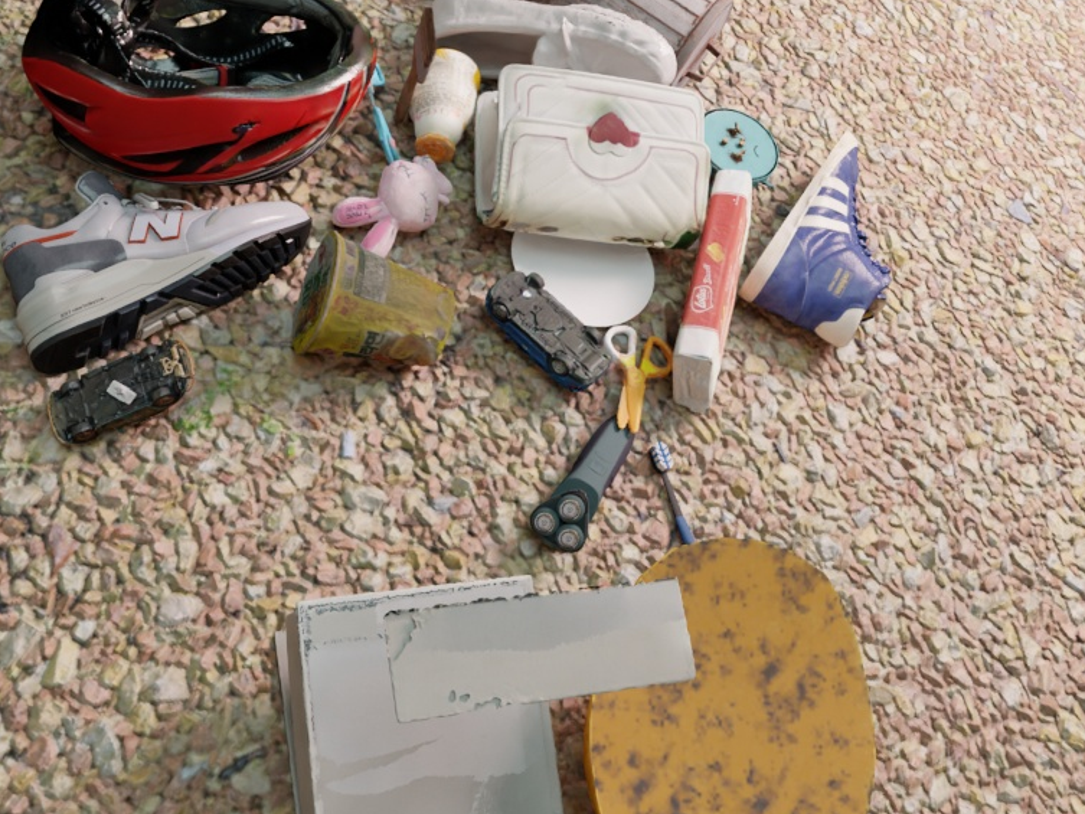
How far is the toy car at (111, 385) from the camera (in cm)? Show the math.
Opposite edges: (50, 422), (192, 362)
Actual size across the view ~ 11.3 cm
Size in the image = sqrt((192 - 50)**2 + (422 - 362)**2) = 154 px
Focal length ~ 1320 px
Depth = focal length * actual size / size in the image = 1320 * 11.3 / 154 = 96.9 cm
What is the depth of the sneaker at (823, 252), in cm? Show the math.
Opposite edges: (852, 133), (741, 299)
Actual size across the view ~ 18.8 cm
Size in the image = sqrt((852 - 741)**2 + (299 - 133)**2) = 200 px
Depth = focal length * actual size / size in the image = 1320 * 18.8 / 200 = 124.1 cm
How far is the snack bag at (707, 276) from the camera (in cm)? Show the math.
Opposite edges: (739, 169), (685, 408)
Actual size across the view ~ 21.8 cm
Size in the image = sqrt((739 - 685)**2 + (408 - 169)**2) = 245 px
Depth = focal length * actual size / size in the image = 1320 * 21.8 / 245 = 117.5 cm
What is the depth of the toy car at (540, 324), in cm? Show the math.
Opposite edges: (498, 279), (594, 383)
Actual size across the view ~ 11.9 cm
Size in the image = sqrt((594 - 498)**2 + (383 - 279)**2) = 142 px
Depth = focal length * actual size / size in the image = 1320 * 11.9 / 142 = 110.6 cm
